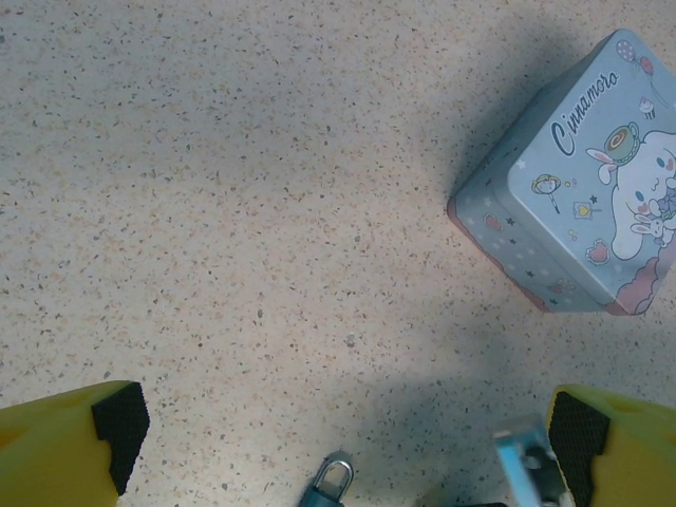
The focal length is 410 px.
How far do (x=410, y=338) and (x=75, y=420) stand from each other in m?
0.24

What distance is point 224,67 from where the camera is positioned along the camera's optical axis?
0.29m

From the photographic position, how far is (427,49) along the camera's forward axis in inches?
13.26

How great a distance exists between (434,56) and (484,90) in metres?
0.05

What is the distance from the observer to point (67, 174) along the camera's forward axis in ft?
0.82

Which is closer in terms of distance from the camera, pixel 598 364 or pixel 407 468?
pixel 407 468

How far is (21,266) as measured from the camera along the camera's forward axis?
0.24m

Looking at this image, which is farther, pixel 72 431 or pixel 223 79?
pixel 223 79

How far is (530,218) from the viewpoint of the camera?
0.808 ft

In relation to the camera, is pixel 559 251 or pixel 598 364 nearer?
pixel 559 251

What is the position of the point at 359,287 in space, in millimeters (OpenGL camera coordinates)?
(15, -24, -289)

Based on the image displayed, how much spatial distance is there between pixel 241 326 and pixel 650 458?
229 mm

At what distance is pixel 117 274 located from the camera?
0.25 m

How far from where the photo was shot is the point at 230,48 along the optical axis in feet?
0.96

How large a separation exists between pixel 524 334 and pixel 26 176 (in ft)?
1.17

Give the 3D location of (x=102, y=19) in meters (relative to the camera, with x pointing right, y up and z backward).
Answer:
(-0.157, 0.155, -0.271)

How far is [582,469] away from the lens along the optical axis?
0.267 feet
